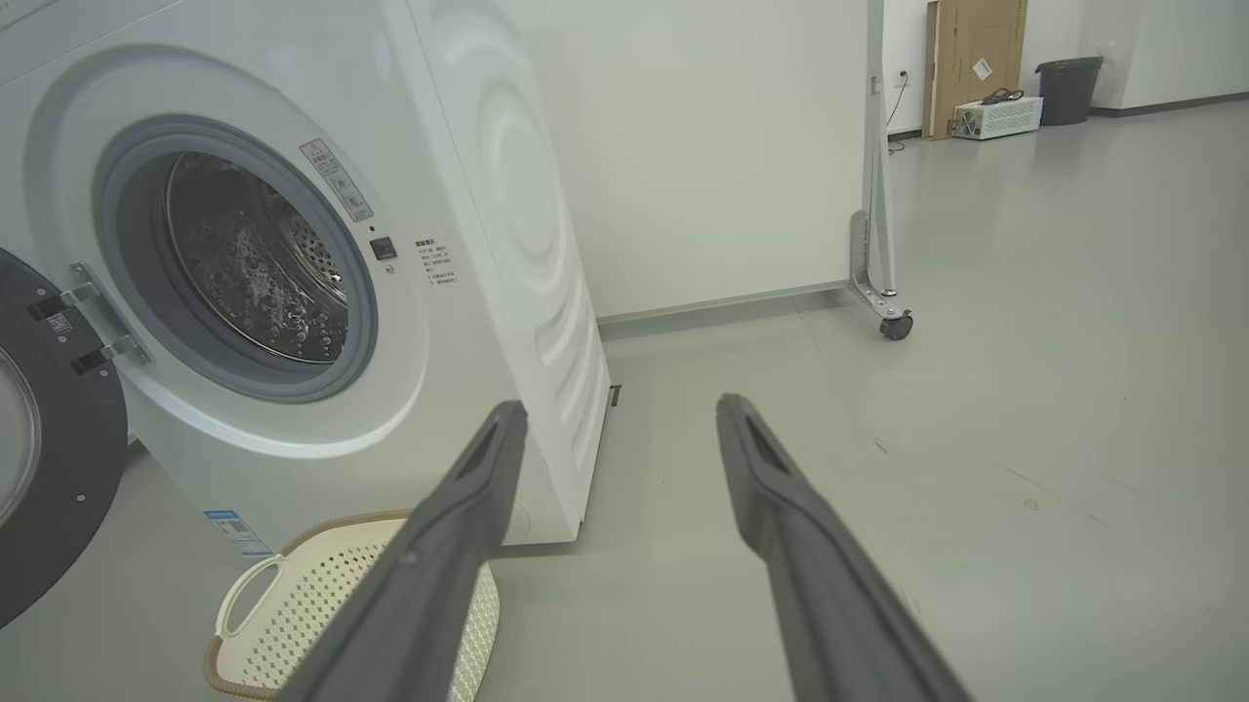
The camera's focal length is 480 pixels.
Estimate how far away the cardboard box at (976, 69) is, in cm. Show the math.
True size ≈ 43.5 cm
Opposite edges: (927, 67), (1020, 71)
Size in pixels = √((1020 - 927)² + (71 - 67)²) = 93 px
Distance = focal length · true size / size in pixels = 480 · 43.5 / 93 = 224.5 cm
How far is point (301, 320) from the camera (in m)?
0.725
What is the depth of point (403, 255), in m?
0.483
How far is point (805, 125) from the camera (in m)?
0.929
